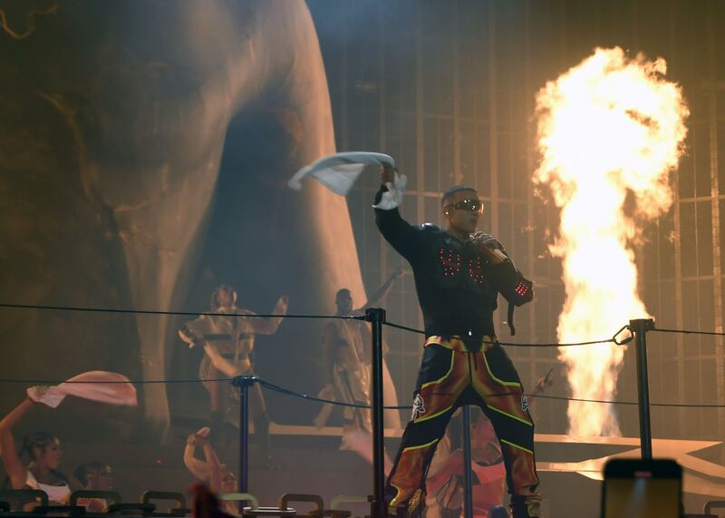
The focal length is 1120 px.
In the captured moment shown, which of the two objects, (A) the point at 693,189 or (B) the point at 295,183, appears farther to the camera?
(A) the point at 693,189

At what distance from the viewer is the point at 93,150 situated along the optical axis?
12.7 metres

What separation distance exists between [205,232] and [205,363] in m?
1.58

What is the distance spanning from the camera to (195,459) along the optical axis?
12.7 meters

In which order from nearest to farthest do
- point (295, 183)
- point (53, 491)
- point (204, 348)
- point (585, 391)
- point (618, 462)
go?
point (618, 462)
point (295, 183)
point (53, 491)
point (204, 348)
point (585, 391)

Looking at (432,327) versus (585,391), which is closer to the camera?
(432,327)

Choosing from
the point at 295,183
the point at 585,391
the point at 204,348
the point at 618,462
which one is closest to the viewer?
the point at 618,462

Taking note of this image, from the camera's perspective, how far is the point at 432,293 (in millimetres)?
7266

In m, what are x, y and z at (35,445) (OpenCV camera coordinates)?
(-3.39, 1.94, 11.66)

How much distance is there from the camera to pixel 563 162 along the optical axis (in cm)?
1602

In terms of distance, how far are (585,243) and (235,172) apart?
5.37 m

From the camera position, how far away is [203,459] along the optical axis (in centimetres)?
1272

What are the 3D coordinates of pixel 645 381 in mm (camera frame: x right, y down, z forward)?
(1735, 749, 6879)

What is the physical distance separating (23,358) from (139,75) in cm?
344

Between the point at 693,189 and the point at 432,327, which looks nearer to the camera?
the point at 432,327

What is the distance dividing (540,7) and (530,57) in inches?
31.0

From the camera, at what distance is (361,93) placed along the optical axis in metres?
14.9

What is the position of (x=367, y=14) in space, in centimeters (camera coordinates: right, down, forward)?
(7, -324, 1491)

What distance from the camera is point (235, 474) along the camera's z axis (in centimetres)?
1285

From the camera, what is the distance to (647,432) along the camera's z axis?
6.83m

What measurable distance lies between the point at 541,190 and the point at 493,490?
5602mm

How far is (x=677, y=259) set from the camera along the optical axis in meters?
16.1

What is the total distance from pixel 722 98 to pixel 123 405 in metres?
9.36
